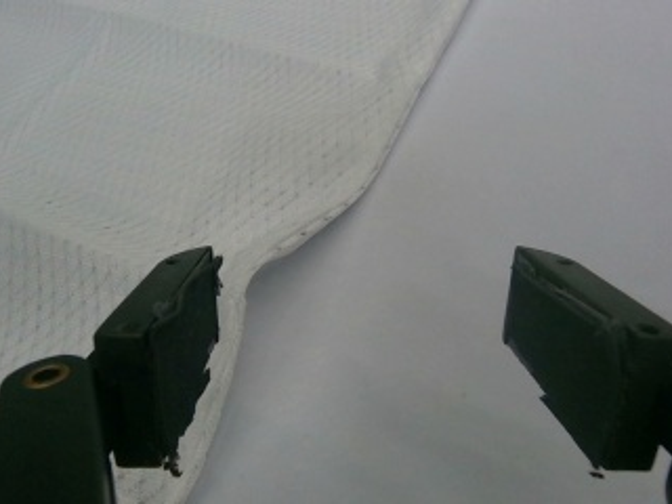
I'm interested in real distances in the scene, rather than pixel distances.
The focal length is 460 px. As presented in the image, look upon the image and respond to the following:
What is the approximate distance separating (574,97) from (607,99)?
0.049 feet

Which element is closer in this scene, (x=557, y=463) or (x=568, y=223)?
(x=557, y=463)

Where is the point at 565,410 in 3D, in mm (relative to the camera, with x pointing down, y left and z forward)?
(28, -40, 81)

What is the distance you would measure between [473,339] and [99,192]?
6.94 inches

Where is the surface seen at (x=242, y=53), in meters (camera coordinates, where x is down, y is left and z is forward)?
(-0.112, 0.053, 0.255)

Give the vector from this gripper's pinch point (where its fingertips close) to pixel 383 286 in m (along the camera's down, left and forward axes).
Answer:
(0.007, -0.013, 0.064)

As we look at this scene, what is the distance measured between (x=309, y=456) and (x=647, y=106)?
8.48 inches

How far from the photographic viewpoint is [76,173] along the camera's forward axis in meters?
0.217

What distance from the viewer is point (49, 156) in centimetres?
22.4

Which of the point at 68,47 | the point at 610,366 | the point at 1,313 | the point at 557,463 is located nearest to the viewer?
the point at 610,366

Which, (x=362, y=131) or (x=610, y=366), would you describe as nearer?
(x=610, y=366)

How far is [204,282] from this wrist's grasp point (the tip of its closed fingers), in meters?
0.038

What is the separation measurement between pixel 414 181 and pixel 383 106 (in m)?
0.049

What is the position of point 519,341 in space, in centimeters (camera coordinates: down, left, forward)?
(1.8, -3.8, 9.5)

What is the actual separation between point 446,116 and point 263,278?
118 mm

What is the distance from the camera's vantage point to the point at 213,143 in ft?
0.724

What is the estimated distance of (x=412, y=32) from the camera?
0.828 feet

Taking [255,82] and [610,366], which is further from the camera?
[255,82]

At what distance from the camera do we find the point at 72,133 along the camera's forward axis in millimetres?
231

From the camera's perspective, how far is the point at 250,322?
172mm

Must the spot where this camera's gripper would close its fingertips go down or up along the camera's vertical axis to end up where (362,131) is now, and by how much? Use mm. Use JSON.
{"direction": "up", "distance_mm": 64}

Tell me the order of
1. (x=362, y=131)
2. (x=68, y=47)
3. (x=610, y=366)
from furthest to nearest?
(x=68, y=47) → (x=362, y=131) → (x=610, y=366)

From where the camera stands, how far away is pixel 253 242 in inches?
7.42

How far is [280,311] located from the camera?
174 mm

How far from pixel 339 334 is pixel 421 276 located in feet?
0.130

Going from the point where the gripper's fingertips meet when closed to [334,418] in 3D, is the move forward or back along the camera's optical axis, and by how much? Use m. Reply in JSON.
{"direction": "forward", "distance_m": 0.040}

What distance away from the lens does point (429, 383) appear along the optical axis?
0.158 m
